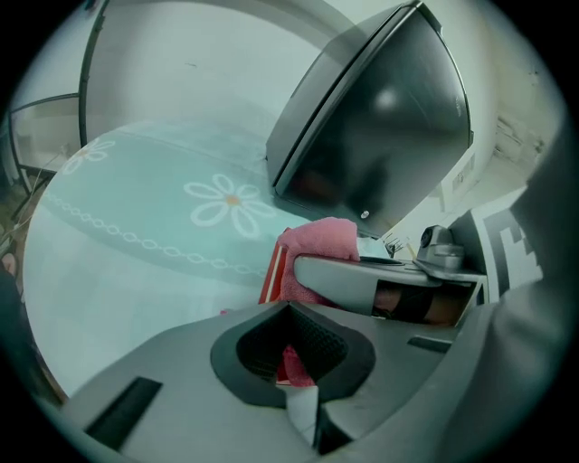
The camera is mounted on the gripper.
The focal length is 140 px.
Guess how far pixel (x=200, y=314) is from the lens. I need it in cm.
It's 9.8 cm away.

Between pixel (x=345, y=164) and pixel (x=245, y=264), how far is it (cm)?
21.5 cm or so.

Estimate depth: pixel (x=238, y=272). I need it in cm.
Its depth is about 14.5 cm.

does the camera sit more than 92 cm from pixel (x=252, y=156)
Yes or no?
No

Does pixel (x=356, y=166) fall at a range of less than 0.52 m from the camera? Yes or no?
Yes

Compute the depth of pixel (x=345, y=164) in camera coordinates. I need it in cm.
I'd say 20.4 cm.

